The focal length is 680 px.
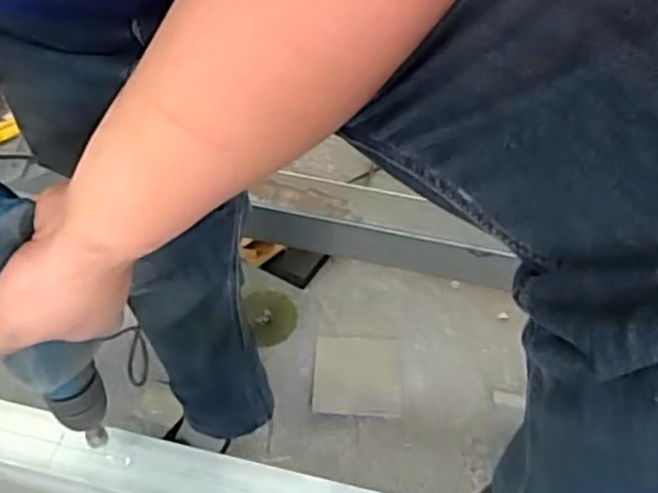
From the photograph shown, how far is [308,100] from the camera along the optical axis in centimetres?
25.6

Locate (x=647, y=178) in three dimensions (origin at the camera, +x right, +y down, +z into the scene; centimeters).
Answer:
(8.4, -1.8, 17.9)

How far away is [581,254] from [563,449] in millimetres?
106

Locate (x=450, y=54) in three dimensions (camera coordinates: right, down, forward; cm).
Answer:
(4.2, -6.6, 23.5)

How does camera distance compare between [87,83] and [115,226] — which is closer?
[115,226]

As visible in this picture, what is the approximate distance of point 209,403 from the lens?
0.95 m

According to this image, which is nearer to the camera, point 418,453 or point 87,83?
point 87,83

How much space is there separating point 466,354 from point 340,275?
0.28m

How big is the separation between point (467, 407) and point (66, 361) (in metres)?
0.84

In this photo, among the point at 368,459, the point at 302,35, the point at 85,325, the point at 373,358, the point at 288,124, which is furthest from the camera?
the point at 373,358

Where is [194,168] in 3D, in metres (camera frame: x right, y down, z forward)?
(-0.056, -0.033, 0.285)

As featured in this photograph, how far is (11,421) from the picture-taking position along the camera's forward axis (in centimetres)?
56.7

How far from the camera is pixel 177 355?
874 millimetres

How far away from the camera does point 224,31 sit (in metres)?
0.24

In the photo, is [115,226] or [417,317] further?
[417,317]

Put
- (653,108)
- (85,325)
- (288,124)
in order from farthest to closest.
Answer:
(85,325), (288,124), (653,108)

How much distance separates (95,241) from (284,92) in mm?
133

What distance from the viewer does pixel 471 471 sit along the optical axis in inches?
42.34

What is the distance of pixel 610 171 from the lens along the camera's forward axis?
18.8 centimetres

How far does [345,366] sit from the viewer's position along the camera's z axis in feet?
3.92

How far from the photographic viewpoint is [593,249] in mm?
209

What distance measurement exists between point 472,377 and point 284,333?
340mm

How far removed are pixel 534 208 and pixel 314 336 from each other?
1.03 metres
